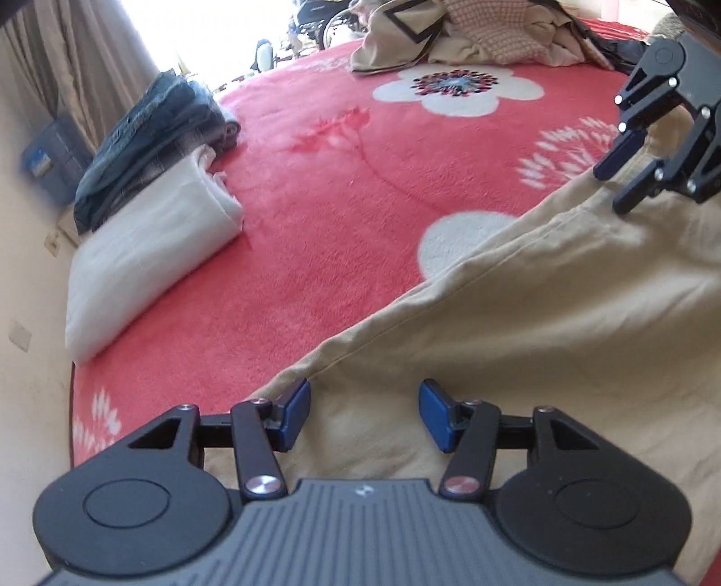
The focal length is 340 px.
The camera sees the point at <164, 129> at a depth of 33.6 cm.
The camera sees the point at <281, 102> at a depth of 47.8 cm.
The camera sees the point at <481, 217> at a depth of 22.5 cm.
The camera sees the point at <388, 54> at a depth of 47.2 cm.
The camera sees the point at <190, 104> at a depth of 34.0 cm.
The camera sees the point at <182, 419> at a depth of 8.2 cm.
